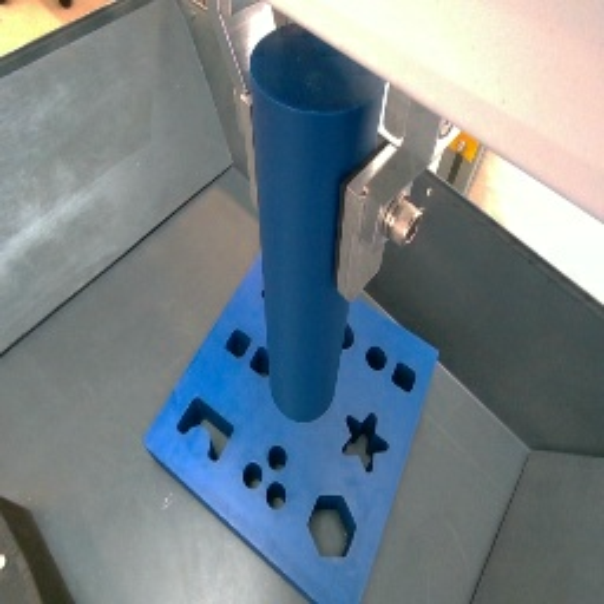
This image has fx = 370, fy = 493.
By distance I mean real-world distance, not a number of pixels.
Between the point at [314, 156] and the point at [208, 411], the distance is 32 centimeters.
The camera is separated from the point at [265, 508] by 33 centimeters.
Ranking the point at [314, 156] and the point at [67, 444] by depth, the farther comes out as the point at [67, 444].
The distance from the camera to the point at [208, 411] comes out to 39 centimeters.
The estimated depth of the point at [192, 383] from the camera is 38 centimeters.
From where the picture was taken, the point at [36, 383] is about 43 centimeters away.
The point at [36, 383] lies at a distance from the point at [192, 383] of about 20 centimeters.
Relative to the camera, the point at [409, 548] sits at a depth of 37 centimeters.
